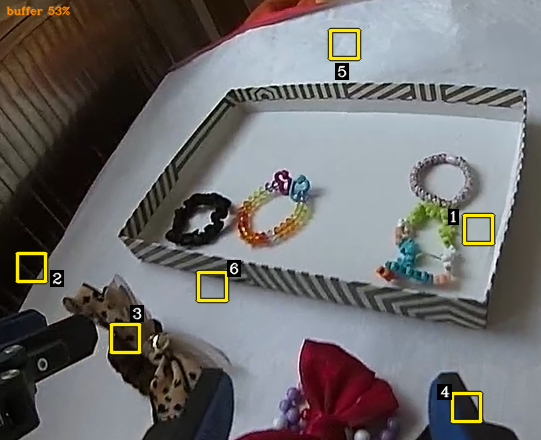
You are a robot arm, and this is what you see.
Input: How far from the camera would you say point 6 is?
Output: 39.6 centimeters
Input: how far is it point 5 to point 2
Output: 50.7 centimeters
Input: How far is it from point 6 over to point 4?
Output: 31.8 centimeters
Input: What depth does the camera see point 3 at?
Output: 33.6 centimeters
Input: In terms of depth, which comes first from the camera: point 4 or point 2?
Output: point 4
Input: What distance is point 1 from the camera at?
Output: 33.5 centimeters
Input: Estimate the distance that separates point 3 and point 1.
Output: 27.6 centimeters
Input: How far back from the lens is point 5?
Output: 53.2 centimeters
